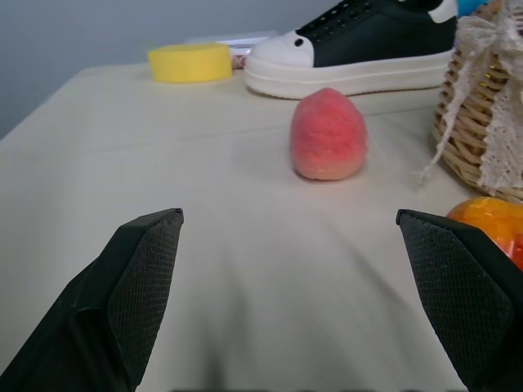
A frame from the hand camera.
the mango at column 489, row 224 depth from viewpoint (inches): 5.9
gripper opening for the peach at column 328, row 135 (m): 0.056
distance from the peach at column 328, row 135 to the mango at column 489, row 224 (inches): 4.4
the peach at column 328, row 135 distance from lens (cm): 22.4
